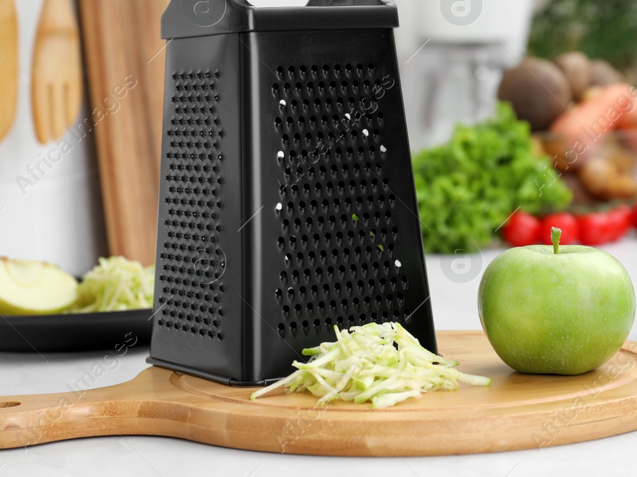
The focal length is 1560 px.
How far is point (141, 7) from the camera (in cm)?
118.3
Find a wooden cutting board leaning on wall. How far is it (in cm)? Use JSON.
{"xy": [129, 45], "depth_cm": 117.4}
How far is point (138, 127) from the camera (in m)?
1.17
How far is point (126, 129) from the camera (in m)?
1.17
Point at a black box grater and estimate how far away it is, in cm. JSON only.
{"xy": [280, 153], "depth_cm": 80.2}
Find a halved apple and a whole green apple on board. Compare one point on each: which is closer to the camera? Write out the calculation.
Halved apple: pixel (12, 287), depth: about 93.8 cm
Whole green apple on board: pixel (557, 307), depth: about 79.3 cm
Depths: 79.3 < 93.8
Answer: whole green apple on board
